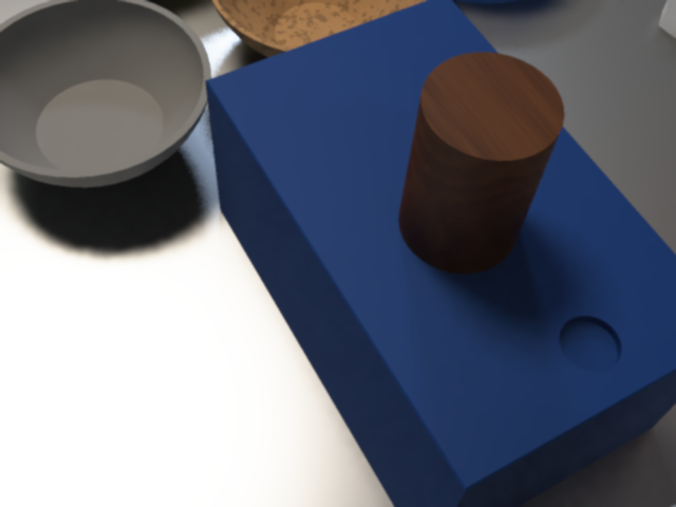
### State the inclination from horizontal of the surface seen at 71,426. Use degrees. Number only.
0

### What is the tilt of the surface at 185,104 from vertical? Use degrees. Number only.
39

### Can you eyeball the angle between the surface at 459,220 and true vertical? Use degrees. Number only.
0

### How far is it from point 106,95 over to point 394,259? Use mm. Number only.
167

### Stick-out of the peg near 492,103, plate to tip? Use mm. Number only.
50

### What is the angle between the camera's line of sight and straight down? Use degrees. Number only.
32

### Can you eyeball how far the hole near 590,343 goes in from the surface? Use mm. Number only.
3

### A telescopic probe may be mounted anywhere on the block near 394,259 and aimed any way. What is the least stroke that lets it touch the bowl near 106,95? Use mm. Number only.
13

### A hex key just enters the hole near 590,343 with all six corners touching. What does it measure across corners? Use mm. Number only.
17

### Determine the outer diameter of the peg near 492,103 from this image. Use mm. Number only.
34

